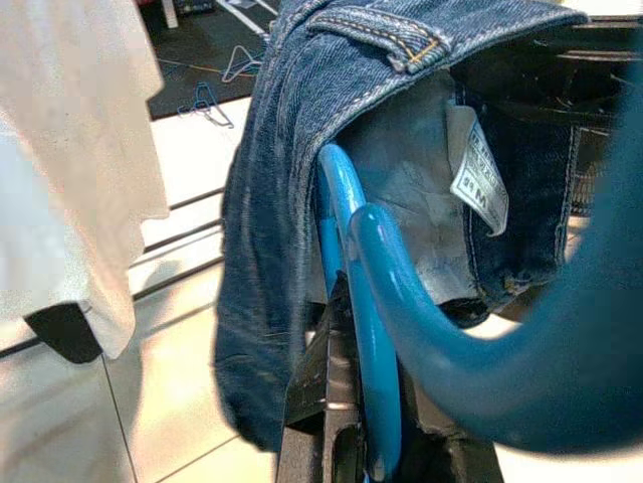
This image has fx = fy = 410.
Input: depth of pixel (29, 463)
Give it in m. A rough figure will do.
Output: 0.72 metres
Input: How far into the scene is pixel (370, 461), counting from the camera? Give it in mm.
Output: 64 millimetres
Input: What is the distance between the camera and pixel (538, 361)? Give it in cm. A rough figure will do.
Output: 5 centimetres
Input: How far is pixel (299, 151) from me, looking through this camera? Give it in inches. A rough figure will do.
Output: 5 inches
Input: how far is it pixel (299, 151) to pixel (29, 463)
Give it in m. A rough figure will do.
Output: 0.90 metres
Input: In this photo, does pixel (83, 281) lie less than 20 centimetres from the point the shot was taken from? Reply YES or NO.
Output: NO
